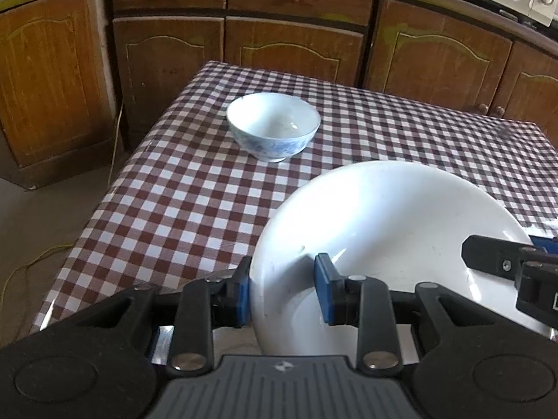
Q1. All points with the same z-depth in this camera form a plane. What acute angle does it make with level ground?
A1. Around 44 degrees.

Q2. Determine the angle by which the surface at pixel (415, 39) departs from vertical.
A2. Around 1 degree.

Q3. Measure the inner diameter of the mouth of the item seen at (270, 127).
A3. Around 12 cm.

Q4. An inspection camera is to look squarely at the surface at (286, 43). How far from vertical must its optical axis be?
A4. Around 88 degrees.

